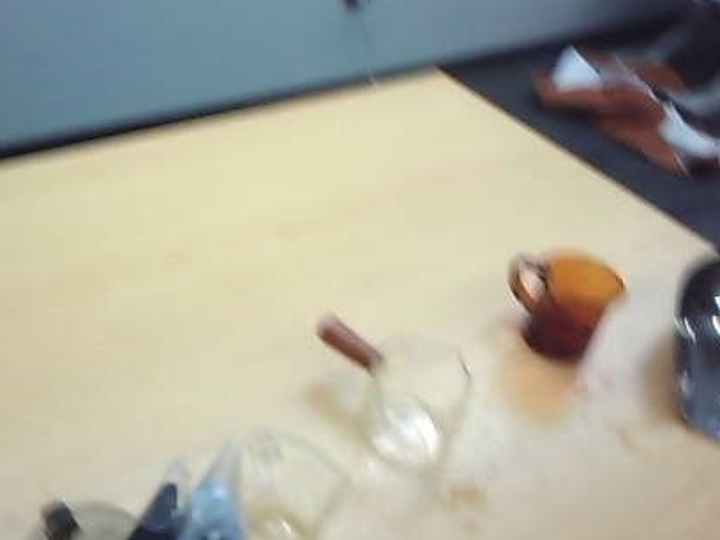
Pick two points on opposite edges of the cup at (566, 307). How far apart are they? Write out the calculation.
Physical span ≈ 7.6 cm
Edges: (566, 253), (566, 357)
Span in the image = 357 - 253 = 104 px
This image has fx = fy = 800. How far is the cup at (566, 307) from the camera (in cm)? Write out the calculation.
Depth = focal length × physical span / span in the image = 800 × 7.6 / 104 = 58.5 cm
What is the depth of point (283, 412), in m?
0.521
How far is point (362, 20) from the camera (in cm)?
232.4
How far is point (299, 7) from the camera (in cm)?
216.7
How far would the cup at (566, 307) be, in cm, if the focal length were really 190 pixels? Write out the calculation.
Depth = focal length × physical span / span in the image = 190 × 7.6 / 104 = 13.9 cm
